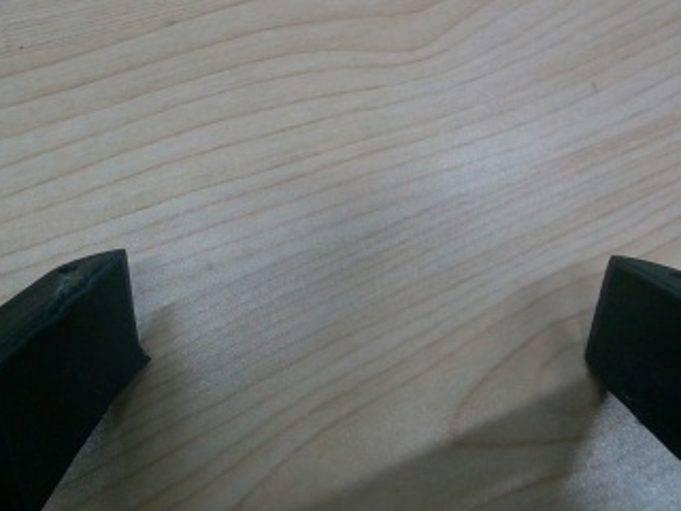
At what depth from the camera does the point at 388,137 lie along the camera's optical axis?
12.0cm

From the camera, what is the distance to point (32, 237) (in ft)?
0.341

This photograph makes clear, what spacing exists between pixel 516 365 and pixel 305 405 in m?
0.044

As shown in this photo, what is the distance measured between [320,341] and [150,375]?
36 millimetres

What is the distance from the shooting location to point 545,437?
0.091m

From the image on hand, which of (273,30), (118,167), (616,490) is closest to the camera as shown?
(616,490)

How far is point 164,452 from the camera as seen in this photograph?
0.087m

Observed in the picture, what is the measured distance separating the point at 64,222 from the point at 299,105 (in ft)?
0.214

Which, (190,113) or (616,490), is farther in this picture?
(190,113)

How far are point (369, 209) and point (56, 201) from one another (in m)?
0.076

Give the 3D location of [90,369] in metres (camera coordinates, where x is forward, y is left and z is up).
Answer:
(0.069, 0.039, -0.018)

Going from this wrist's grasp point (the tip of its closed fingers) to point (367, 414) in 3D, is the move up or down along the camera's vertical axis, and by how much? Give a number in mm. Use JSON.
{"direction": "down", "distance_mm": 24}

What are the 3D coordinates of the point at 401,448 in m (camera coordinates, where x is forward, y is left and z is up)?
(0.089, -0.012, -0.037)

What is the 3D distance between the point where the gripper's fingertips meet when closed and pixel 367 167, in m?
0.030

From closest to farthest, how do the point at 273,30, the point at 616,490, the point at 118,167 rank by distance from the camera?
the point at 616,490 < the point at 118,167 < the point at 273,30

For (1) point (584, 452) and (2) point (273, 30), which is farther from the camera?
(2) point (273, 30)

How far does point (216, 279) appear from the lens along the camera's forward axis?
0.334 ft

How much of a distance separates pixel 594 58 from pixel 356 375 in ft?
0.374

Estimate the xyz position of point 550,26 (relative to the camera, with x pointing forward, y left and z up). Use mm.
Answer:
(140, -62, 68)

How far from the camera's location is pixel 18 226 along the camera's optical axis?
0.345 feet

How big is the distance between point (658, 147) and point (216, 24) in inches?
4.97

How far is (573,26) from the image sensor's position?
14.0 cm

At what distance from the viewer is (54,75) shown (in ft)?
0.408

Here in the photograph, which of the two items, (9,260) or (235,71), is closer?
(9,260)

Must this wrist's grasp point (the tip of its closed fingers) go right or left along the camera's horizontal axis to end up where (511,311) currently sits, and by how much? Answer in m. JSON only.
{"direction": "right", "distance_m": 0.033}

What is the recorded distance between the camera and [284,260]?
105 millimetres

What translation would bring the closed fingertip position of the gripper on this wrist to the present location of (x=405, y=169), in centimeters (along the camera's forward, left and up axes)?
(0.2, -1.2, 2.9)
